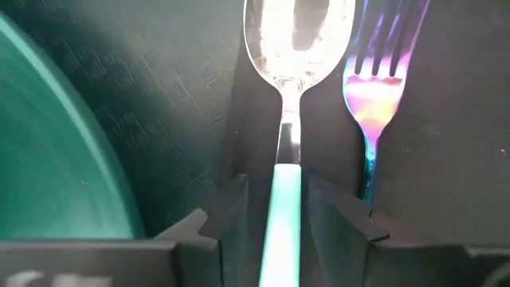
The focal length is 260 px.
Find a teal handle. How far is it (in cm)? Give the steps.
Pixel: (280, 255)
Opposite edges: (267, 225), (300, 226)
Size in the image = sqrt((300 - 267)^2 + (226 - 225)^2) = 33 px
True size: about 1.2 cm
Depth = focal length * true size / size in the image = 260 * 1.2 / 33 = 9.5 cm
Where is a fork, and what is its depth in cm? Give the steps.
Pixel: (379, 57)
Opposite edges: (343, 88), (398, 103)
Size in the image = sqrt((398 - 343)^2 + (103 - 88)^2) = 57 px
True size: about 2.1 cm
Depth = focal length * true size / size in the image = 260 * 2.1 / 57 = 9.6 cm
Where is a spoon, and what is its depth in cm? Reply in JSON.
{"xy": [295, 53], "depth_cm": 9.3}
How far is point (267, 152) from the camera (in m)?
0.10
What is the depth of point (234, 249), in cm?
7.6
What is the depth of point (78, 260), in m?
0.03
